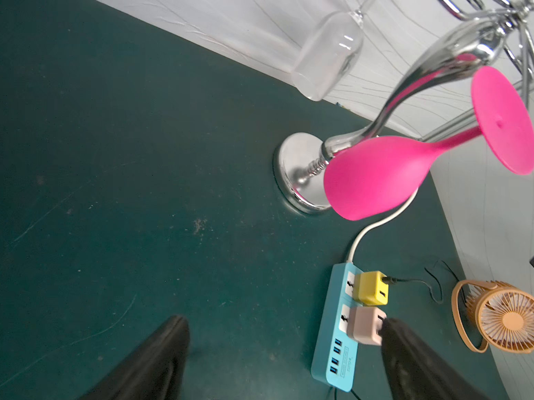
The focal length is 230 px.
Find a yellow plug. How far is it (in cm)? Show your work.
Position in the image: (373, 292)
Edge pixels: (353, 288), (388, 288)
Span in pixels = 388 - 353 = 35 px
Actual span ≈ 5.1 cm
Distance from the camera = focal length * actual span / span in pixels = 230 * 5.1 / 35 = 33.5 cm
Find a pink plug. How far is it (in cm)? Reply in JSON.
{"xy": [365, 326], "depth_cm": 31.6}
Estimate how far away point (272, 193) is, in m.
0.37
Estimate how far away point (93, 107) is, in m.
0.27
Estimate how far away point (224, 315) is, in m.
0.28
